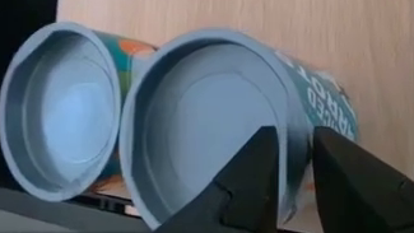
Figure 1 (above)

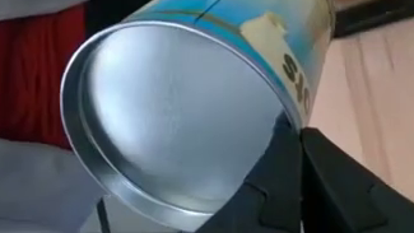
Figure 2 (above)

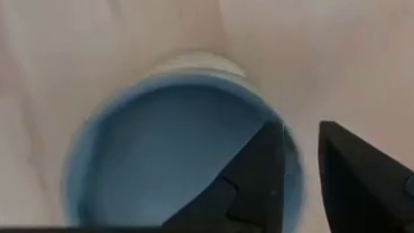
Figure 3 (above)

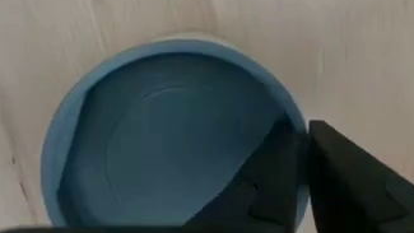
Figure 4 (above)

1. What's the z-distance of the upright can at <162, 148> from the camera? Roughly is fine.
123 mm
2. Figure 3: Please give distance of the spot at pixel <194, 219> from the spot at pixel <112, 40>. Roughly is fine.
137 mm
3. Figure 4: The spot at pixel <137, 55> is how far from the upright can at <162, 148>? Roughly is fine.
28 mm
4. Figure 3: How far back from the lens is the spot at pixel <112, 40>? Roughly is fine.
185 mm
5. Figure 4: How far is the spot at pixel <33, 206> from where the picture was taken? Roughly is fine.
190 mm
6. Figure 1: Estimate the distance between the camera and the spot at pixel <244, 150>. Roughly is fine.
89 mm
